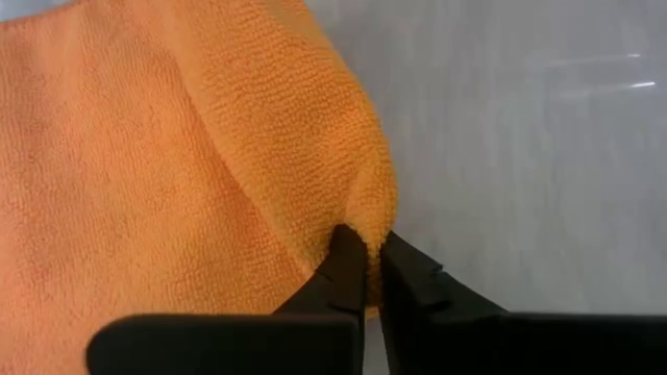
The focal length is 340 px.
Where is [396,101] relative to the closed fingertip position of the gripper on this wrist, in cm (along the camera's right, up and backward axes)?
(1.0, 4.9, -0.3)

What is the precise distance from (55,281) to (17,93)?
3.00 inches

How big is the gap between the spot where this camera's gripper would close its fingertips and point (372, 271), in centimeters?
1.6

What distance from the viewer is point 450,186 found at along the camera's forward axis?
10.5cm

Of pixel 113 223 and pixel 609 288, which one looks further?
pixel 113 223

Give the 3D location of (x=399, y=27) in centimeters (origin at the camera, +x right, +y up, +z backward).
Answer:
(2.2, 5.7, -11.7)

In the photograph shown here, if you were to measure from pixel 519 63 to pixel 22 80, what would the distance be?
18.5cm

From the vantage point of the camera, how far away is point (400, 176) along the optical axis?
107 millimetres

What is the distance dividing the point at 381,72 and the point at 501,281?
0.08 metres

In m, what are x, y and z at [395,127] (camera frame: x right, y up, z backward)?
(0.019, 0.021, -0.110)

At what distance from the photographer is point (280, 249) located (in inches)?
4.30

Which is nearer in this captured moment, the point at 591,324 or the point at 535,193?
the point at 591,324

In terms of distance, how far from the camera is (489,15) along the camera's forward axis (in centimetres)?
11.5

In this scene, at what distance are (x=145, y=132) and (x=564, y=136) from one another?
0.14 m

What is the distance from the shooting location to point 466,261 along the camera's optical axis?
3.92 inches

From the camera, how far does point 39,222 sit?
4.64 inches

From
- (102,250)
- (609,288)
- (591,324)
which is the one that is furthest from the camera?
(102,250)

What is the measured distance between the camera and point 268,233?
4.36 inches

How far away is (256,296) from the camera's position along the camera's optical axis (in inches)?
4.21

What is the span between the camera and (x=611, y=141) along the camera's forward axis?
10.3 cm

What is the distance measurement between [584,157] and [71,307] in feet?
0.56

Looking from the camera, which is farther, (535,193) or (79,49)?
(79,49)

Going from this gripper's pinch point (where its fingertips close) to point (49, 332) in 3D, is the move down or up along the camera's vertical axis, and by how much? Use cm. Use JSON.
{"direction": "down", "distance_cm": 2.8}

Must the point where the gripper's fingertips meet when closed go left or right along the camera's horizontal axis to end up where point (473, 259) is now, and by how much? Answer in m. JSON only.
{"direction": "right", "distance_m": 0.031}

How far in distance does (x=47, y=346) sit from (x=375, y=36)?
15.1cm

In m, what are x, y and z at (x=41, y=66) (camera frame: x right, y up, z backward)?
(-0.117, 0.049, -0.132)

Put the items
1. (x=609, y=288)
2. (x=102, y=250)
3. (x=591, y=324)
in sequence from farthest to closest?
(x=102, y=250)
(x=609, y=288)
(x=591, y=324)
